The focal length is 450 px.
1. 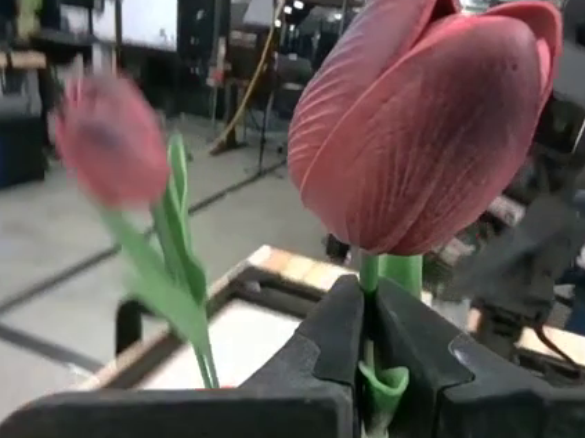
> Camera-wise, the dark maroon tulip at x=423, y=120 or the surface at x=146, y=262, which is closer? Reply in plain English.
The closer one is the dark maroon tulip at x=423, y=120.
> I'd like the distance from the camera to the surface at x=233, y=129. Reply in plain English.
Around 4.66 metres.
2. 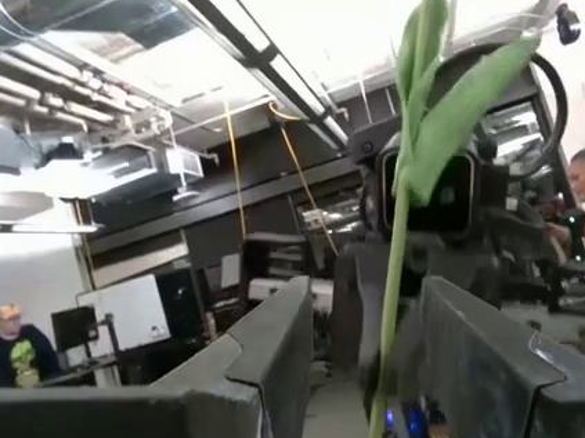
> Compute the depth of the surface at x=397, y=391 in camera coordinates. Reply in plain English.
Its depth is about 0.13 metres.
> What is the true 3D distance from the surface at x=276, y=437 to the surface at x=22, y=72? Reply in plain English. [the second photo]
Close to 3.42 metres.
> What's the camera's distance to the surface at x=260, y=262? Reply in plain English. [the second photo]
0.23 metres or so.
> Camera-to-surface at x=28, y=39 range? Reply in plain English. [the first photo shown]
Maybe 3.23 metres.
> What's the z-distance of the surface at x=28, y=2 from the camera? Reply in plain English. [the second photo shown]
I'd say 1.85 metres.
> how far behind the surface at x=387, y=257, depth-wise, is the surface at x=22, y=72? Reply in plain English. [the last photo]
Approximately 2.70 metres.
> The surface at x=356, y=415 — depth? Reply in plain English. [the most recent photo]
It's about 3.45 metres away.
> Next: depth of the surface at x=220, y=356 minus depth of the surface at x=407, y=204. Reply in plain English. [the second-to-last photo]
0.45 metres more distance.
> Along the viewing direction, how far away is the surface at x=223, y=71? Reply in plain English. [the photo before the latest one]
Approximately 4.25 metres.
